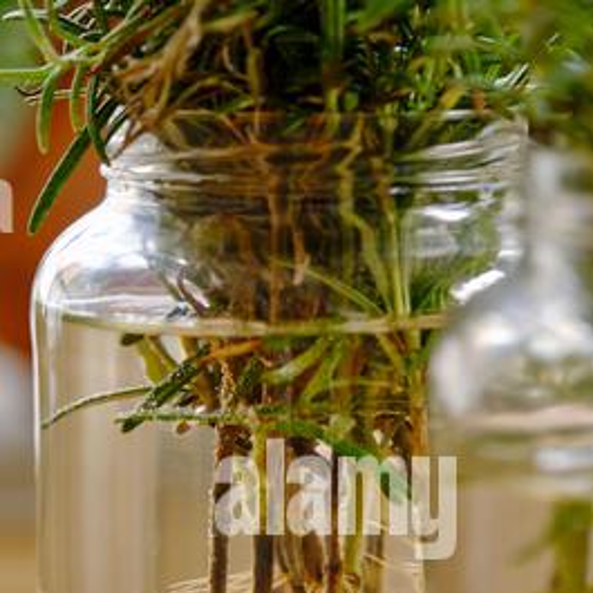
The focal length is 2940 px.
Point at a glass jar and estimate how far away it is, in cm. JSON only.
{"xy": [251, 482], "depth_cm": 55.9}
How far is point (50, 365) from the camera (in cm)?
59.2
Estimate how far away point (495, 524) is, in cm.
50.5
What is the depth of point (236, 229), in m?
0.545
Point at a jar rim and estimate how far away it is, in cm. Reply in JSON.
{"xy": [323, 146], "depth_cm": 53.3}
